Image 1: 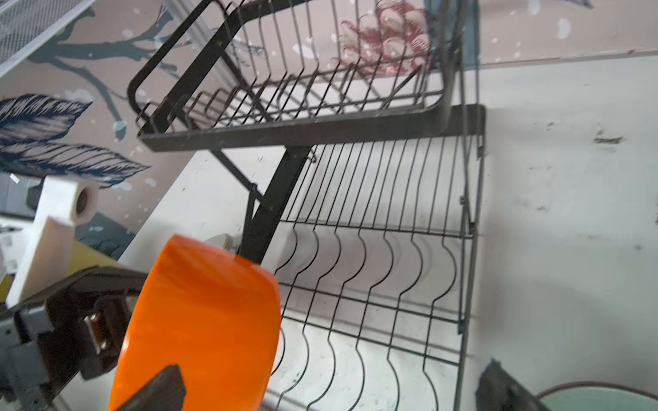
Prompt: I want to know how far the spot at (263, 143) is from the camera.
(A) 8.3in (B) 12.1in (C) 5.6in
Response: A

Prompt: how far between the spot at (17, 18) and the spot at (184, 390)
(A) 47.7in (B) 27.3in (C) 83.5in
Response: B

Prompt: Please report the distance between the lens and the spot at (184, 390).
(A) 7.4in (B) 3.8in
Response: B

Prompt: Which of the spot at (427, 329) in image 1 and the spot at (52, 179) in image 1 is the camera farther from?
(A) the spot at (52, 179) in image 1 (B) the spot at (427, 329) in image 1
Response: B

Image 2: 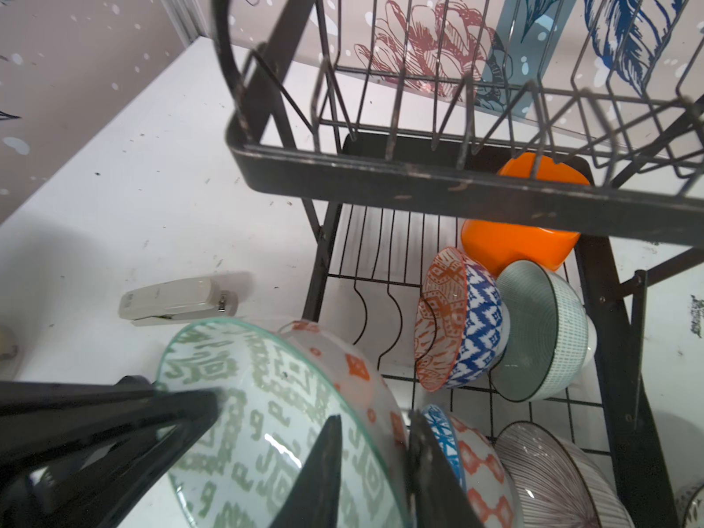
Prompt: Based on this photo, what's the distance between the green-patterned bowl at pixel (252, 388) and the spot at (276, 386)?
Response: 0.5in.

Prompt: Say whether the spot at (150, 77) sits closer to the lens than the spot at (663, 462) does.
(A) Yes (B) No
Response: B

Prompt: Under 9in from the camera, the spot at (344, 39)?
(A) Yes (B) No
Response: B

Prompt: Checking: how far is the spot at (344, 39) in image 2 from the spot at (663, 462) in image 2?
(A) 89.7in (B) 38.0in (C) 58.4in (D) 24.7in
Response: D

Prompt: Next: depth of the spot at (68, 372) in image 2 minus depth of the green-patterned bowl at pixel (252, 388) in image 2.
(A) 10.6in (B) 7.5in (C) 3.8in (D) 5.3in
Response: B

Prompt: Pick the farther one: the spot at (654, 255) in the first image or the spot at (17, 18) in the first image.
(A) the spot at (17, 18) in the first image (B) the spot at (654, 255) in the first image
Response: A

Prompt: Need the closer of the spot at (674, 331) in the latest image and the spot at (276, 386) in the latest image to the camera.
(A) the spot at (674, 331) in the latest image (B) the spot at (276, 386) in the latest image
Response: B

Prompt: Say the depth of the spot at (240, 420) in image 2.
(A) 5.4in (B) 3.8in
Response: A

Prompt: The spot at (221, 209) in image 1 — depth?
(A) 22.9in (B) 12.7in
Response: A

